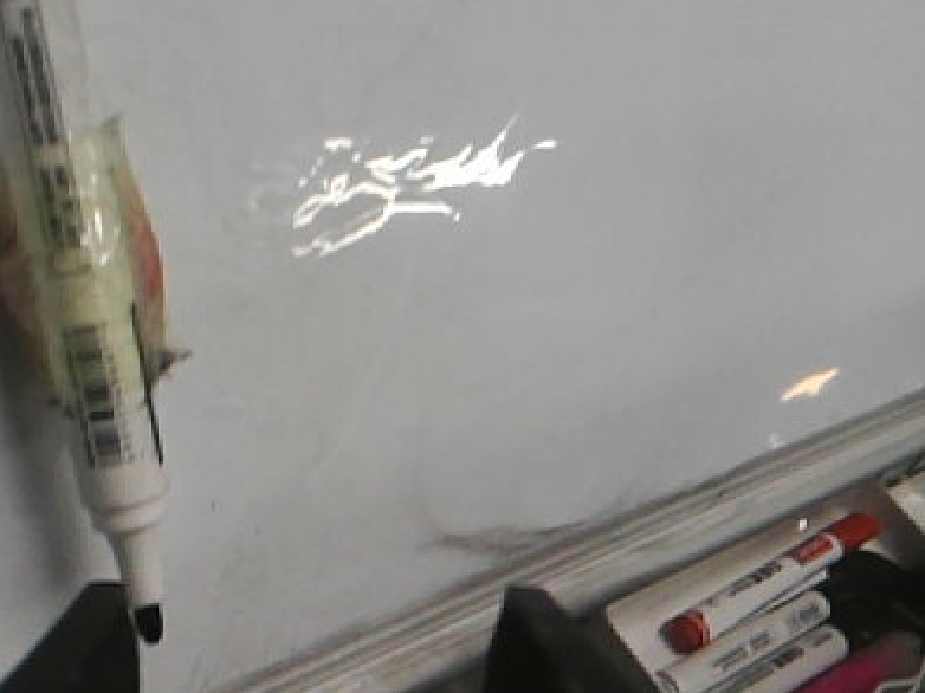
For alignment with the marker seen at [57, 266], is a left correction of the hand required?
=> Yes
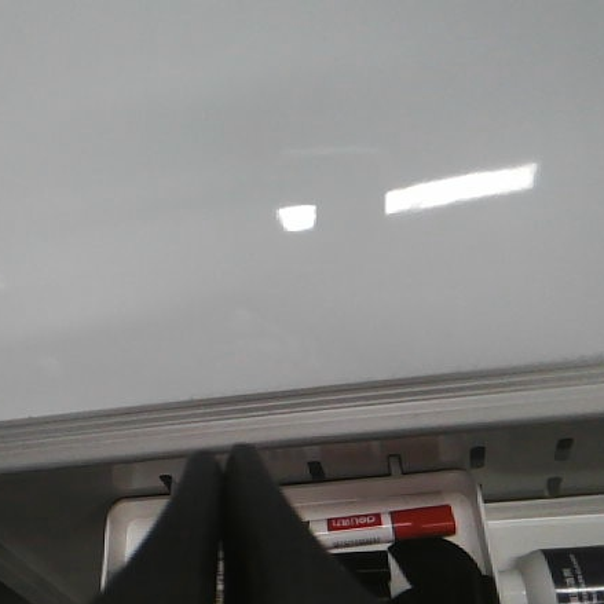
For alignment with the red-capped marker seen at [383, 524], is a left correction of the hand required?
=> No
